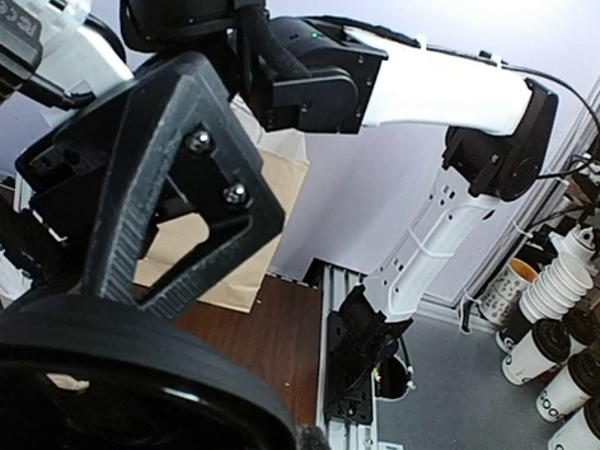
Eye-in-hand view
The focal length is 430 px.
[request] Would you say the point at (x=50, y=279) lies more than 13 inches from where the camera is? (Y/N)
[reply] N
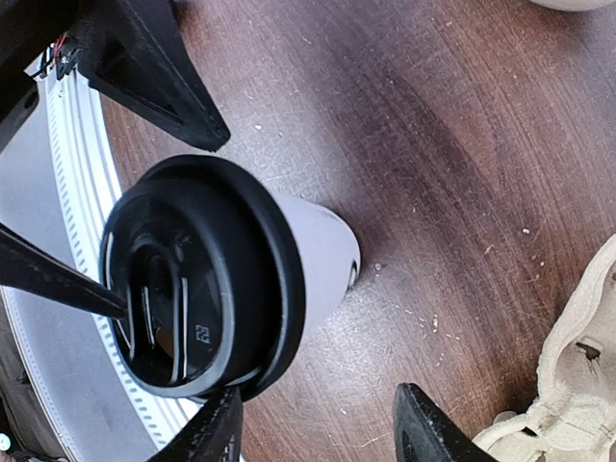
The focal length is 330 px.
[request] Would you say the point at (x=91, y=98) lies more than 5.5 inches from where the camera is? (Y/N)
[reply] Y
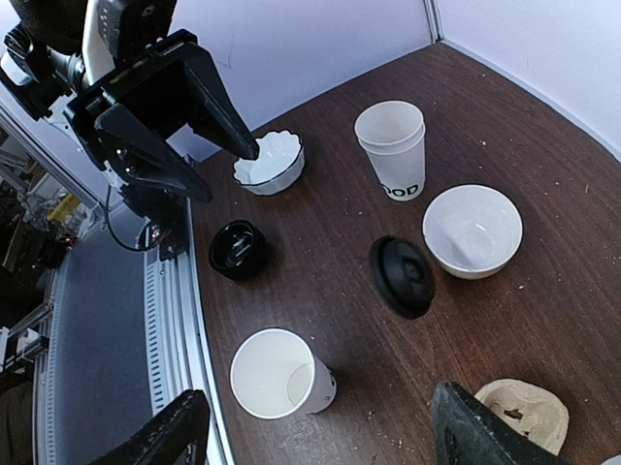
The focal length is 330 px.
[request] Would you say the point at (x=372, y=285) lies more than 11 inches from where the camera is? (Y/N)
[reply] Y
